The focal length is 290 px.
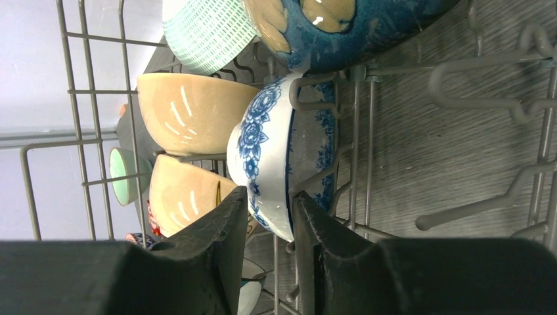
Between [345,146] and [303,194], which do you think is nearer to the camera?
[303,194]

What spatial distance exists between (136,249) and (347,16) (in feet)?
0.322

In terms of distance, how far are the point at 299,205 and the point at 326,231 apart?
29 mm

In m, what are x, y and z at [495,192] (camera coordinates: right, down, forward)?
(0.136, 0.019, 0.174)

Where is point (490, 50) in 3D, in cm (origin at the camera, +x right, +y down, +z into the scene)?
(12.7, -6.5, 16.5)

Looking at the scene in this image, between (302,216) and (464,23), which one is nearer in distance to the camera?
(302,216)

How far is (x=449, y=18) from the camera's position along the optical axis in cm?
17.8

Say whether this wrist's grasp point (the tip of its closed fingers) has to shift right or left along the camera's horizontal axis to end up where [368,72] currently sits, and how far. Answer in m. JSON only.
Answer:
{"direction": "right", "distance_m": 0.063}

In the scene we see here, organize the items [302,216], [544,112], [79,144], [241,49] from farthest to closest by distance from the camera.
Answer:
[79,144]
[241,49]
[544,112]
[302,216]

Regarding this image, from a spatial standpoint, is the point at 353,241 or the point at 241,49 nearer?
the point at 353,241

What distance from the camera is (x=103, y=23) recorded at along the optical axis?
0.436 metres

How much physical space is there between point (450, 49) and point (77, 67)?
0.589 m

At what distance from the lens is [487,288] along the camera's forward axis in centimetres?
3.1

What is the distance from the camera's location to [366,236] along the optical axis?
241mm

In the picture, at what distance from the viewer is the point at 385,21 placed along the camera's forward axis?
0.098m

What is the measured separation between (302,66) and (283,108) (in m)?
0.022

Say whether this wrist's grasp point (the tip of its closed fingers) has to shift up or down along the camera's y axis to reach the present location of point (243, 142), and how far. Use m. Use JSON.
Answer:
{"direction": "up", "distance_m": 0.028}

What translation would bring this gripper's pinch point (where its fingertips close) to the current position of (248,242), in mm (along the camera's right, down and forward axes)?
(-31, 87, 216)

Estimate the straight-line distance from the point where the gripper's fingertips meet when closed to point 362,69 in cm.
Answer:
9.9

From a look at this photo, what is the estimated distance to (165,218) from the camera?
242 mm

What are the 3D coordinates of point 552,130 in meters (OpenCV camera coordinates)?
(0.149, -0.016, 0.151)

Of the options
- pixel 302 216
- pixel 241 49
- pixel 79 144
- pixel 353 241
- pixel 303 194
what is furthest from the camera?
pixel 79 144

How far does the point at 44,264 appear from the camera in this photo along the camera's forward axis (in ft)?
0.107

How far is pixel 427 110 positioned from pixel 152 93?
0.202 m

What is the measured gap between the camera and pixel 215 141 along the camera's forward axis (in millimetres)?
221

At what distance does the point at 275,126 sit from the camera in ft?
0.454

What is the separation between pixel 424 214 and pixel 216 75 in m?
0.196
